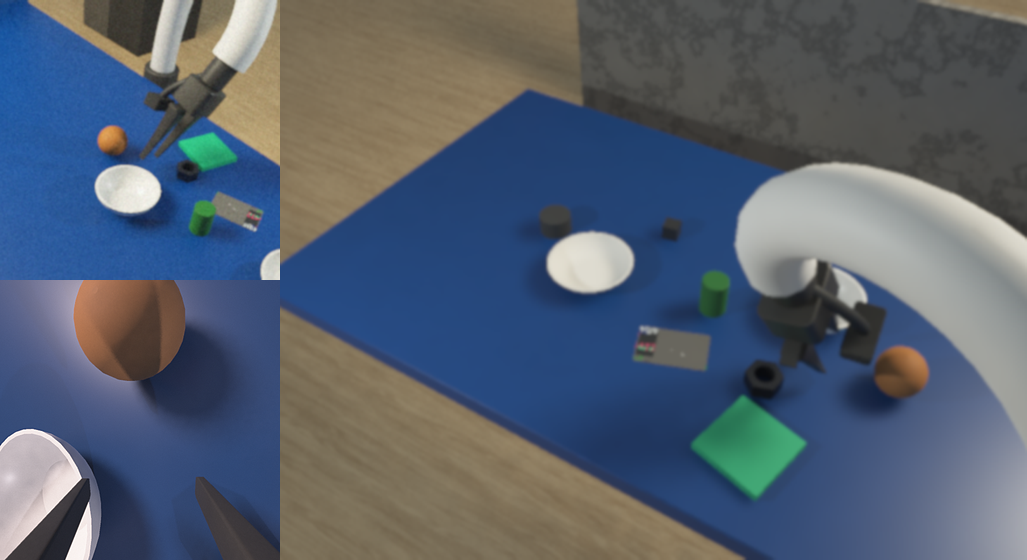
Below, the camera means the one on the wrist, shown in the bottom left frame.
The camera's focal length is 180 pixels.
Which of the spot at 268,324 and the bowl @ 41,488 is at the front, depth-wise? the spot at 268,324
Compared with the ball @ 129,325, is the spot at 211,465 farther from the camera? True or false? true
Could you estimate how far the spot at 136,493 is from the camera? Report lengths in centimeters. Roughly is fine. about 12 cm
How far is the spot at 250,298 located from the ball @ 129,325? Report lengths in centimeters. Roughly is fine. about 7 cm
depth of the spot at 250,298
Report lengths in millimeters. about 97 mm
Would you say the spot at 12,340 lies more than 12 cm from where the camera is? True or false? true
